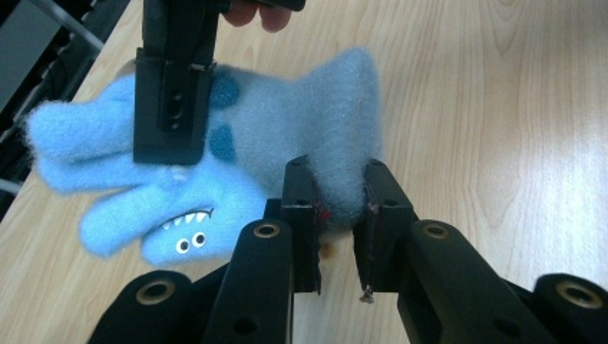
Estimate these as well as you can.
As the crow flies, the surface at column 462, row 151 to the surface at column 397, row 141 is 4.2 cm.
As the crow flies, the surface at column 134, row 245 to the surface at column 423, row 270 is 26.9 cm.
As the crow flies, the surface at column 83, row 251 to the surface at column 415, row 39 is 34.6 cm.
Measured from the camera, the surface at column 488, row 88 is 21.3 cm away.
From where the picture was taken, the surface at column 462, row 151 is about 20.2 cm away.
